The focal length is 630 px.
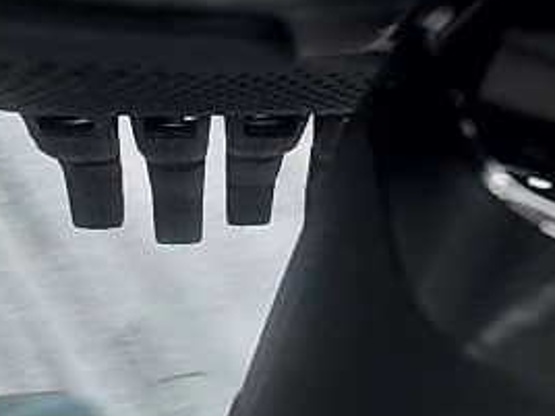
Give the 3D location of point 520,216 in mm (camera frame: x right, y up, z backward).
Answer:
(24, -1, -64)

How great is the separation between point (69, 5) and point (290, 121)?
0.064m

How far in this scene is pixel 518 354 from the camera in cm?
6.9

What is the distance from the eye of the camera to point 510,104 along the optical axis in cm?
7.0

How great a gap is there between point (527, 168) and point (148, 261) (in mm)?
419

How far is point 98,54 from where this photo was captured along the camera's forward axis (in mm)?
72

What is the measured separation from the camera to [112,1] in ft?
0.199

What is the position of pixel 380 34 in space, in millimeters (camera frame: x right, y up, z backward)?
(12, 20, -73)

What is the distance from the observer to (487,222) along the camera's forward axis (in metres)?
0.066

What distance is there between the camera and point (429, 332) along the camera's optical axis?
7.2 cm

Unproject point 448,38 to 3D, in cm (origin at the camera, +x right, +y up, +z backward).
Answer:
(1.9, 1.9, -7.2)

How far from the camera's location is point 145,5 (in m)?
0.062

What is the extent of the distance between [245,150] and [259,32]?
7.5 centimetres

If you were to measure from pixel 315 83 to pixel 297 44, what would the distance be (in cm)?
1.4

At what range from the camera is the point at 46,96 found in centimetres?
8.6

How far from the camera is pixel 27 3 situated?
6.0cm
